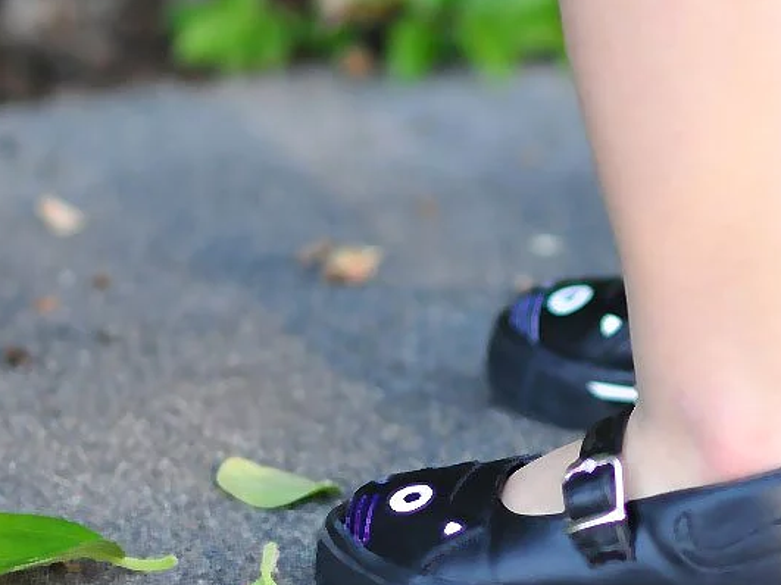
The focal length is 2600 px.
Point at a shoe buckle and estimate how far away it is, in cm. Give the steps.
Pixel: (597, 509)
Edge pixels: (589, 456), (606, 560)
Apparent size = √((606 − 589)² + (560 − 456)²) = 105 px
Actual size ≈ 2.8 cm
Distance = focal length × actual size ÷ apparent size = 2600 × 2.8 ÷ 105 = 69.3 cm
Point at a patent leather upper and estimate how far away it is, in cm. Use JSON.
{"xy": [668, 535], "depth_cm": 68.1}
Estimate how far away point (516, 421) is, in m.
0.880
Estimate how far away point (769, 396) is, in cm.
67.3
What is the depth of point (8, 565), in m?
0.710
